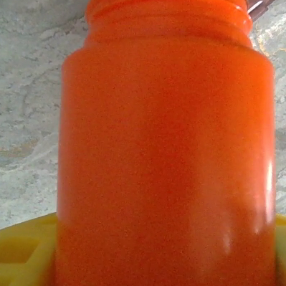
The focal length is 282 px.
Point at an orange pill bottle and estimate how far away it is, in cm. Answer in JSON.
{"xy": [166, 147], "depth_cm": 5.3}
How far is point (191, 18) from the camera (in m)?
0.060
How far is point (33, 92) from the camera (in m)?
0.119
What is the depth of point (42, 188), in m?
0.141
